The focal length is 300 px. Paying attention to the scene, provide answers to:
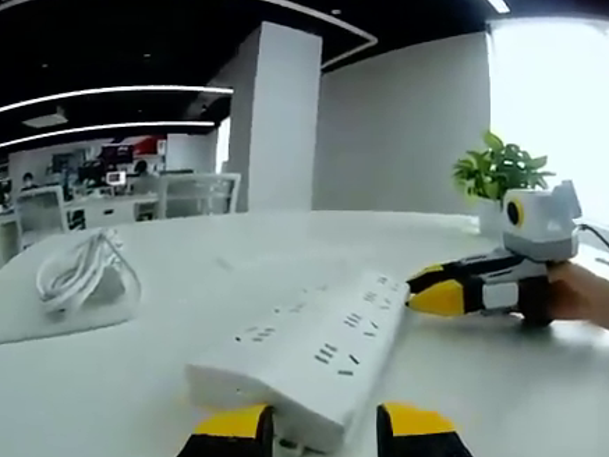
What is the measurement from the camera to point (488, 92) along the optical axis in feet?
6.500

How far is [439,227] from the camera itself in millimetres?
880

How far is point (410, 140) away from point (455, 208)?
837 millimetres

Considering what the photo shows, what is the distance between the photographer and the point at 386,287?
24.2 cm

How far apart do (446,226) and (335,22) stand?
261.1 cm

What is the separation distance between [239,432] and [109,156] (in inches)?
208.97

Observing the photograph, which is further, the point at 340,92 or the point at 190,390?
the point at 340,92

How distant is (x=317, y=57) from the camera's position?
2911 mm

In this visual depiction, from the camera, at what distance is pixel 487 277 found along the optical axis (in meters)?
0.213

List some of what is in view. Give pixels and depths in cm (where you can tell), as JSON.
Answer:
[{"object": "small green potted plant", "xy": [499, 172], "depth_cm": 78.3}, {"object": "white round table", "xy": [527, 408], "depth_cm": 11.6}, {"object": "long white plastic power strip", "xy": [308, 350], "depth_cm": 13.7}, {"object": "coiled white cable", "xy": [81, 272]}]

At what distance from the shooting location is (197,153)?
5.340 meters

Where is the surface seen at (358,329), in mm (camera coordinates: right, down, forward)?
(33, 60, 167)

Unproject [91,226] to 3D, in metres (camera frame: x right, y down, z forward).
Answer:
(-1.477, -0.072, 1.663)

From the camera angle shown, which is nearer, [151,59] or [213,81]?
[151,59]

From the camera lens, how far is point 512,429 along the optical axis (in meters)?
0.104

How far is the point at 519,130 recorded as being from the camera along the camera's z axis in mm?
1827

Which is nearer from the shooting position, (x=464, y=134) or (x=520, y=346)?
(x=520, y=346)

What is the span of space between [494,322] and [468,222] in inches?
41.52
